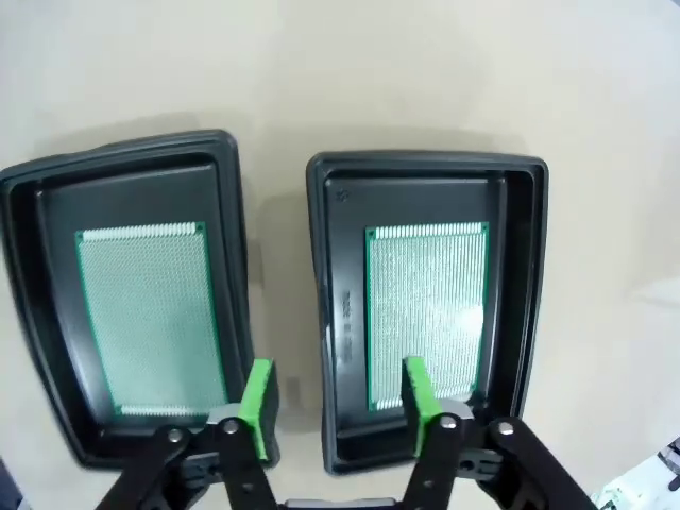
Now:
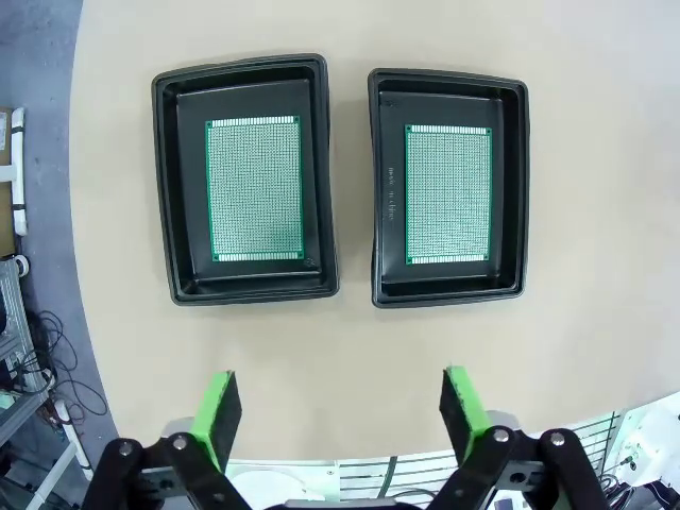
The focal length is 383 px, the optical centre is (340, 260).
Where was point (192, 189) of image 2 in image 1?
[74, 324]
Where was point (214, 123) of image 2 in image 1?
[86, 236]
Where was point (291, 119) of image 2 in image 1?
[192, 228]
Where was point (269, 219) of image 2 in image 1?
[177, 363]
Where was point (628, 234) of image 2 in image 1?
[636, 322]
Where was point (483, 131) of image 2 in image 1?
[478, 227]
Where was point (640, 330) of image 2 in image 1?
[635, 414]
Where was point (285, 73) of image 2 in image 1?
[177, 160]
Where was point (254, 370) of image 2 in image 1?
out of view
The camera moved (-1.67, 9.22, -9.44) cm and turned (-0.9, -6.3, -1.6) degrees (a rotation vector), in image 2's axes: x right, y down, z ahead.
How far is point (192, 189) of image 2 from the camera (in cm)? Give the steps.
Same point in image 1: (74, 324)
Lens distortion: too large to triangulate
Depth ~ 30.5 cm
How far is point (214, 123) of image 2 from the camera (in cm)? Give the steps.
Same point in image 1: (86, 236)
Lens distortion: too large to triangulate
Depth ~ 29.4 cm
